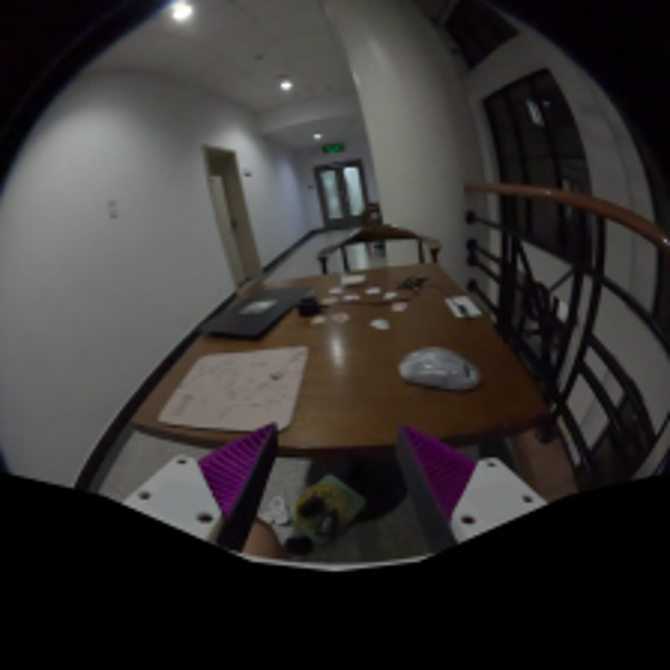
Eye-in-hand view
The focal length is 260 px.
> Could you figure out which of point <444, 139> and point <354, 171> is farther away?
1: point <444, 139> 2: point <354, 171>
2: point <354, 171>
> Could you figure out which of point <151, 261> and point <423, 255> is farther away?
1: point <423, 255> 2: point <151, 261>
2: point <151, 261>
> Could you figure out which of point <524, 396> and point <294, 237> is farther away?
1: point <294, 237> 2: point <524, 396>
1: point <294, 237>
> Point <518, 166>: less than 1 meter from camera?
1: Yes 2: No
2: No
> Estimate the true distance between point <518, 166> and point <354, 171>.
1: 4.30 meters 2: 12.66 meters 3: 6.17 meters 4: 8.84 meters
1: 4.30 meters
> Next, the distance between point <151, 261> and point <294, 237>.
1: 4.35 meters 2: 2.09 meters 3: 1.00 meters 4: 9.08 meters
1: 4.35 meters
